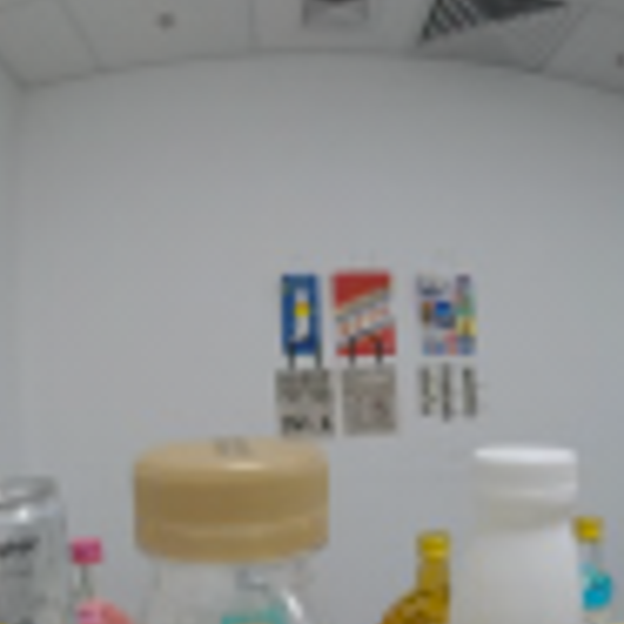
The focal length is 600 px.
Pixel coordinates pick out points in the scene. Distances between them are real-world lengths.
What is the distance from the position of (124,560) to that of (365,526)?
87.4cm

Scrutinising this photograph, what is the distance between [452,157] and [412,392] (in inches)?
36.08

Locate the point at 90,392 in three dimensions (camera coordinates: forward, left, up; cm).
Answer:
(194.6, 77.3, -26.4)

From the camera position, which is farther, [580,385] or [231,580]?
[580,385]

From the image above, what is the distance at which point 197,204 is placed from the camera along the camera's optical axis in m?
2.074

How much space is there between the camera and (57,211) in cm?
204.2

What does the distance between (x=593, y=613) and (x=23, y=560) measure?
290 mm

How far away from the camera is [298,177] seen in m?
2.114

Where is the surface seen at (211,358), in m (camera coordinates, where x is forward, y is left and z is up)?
(1.992, 0.342, -0.157)

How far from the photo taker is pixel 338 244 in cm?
208.2

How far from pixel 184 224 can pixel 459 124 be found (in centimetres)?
113.2

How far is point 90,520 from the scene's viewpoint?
1876 millimetres

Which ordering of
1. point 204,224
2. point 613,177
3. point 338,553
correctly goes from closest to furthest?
point 338,553, point 204,224, point 613,177

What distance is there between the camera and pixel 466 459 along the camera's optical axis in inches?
78.63

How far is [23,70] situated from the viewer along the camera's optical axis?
6.480 feet

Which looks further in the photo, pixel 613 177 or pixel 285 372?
pixel 613 177

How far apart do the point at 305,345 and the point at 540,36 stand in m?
1.570

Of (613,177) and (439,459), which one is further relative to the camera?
(613,177)

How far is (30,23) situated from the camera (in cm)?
169.5

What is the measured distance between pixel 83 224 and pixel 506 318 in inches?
61.66

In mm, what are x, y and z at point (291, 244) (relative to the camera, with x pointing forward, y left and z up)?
(2071, 65, 240)

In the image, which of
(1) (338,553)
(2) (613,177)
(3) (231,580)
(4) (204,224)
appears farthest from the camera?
(2) (613,177)

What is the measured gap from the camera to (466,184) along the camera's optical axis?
215.7 cm
